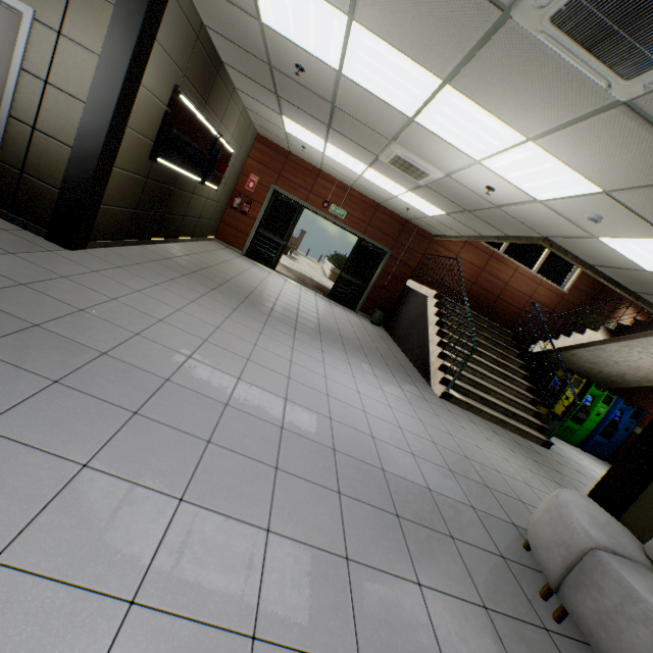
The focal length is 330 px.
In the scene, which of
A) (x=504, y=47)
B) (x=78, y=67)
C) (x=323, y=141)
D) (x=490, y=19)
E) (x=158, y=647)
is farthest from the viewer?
(x=323, y=141)

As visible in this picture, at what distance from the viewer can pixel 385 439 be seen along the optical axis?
3.51 metres

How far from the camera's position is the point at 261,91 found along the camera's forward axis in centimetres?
576

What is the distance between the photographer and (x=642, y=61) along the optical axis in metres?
1.86

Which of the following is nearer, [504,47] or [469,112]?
[504,47]

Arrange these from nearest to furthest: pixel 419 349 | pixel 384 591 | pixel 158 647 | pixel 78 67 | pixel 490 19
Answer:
pixel 158 647, pixel 384 591, pixel 490 19, pixel 78 67, pixel 419 349

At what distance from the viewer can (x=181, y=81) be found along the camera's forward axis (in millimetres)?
4555

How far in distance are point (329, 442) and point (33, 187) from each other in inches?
173

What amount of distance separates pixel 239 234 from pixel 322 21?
734 centimetres

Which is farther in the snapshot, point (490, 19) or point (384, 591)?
point (490, 19)

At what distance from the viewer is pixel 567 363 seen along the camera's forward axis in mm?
8781

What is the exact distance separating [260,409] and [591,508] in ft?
9.49

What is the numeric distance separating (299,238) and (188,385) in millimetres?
31896

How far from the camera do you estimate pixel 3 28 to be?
518cm

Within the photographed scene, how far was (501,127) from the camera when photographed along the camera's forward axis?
3.20 m

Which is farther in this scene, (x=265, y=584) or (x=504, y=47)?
(x=504, y=47)

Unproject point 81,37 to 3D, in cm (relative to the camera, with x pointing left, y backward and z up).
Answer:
(257, -342, 303)

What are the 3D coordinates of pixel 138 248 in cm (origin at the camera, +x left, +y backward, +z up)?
(312, -541, 129)

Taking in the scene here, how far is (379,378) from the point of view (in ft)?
17.8

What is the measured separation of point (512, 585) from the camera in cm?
239

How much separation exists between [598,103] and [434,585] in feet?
11.4

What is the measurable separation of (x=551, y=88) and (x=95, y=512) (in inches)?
153

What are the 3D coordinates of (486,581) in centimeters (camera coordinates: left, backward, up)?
(-112, -229, -178)
